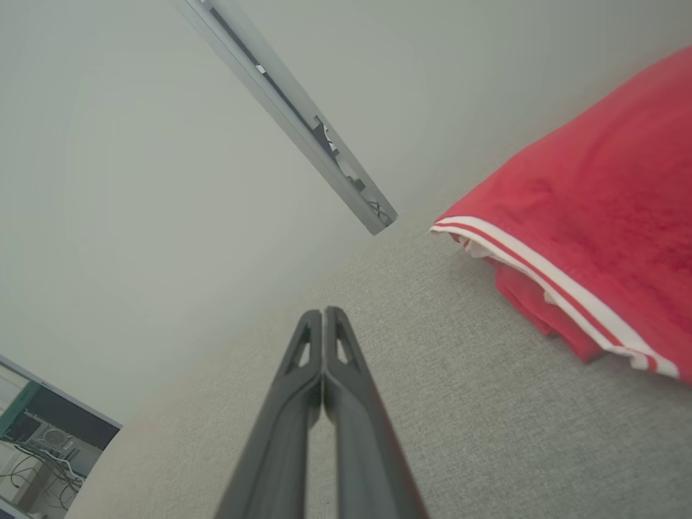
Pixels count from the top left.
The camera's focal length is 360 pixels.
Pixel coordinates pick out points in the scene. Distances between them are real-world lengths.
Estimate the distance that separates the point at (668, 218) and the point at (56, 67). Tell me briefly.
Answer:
Best guess: 0.641 meters.
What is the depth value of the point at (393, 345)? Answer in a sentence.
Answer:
The point at (393, 345) sits about 0.283 meters away.
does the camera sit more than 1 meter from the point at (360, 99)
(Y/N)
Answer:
N
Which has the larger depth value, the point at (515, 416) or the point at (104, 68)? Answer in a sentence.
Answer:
The point at (104, 68) is further.
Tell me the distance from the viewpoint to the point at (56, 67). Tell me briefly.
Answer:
0.433 meters from the camera.
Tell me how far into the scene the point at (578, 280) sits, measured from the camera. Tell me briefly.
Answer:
Depth: 0.189 meters.
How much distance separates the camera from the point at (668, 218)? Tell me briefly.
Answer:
Approximately 0.165 meters.
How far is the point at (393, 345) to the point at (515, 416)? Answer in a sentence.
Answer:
I get 0.107 meters.
